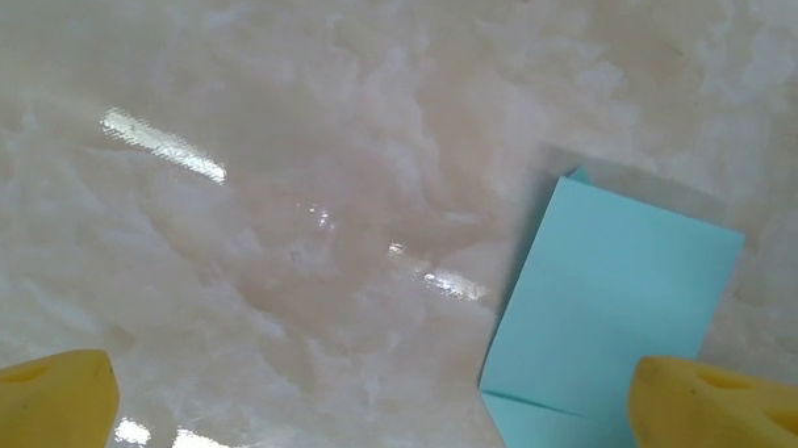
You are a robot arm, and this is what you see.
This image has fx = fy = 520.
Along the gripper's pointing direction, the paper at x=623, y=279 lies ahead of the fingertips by 12.1 cm.
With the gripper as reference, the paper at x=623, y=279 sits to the right.
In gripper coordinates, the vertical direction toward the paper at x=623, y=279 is down.
